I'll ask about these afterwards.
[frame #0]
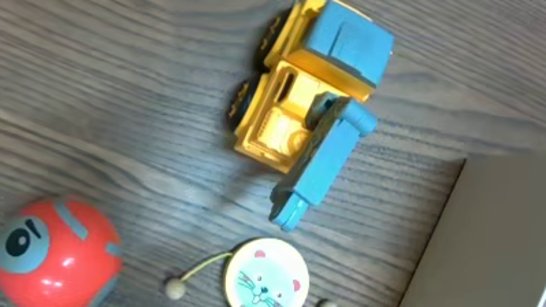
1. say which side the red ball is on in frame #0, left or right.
left
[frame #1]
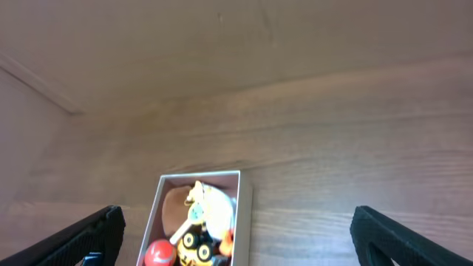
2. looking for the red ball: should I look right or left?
left
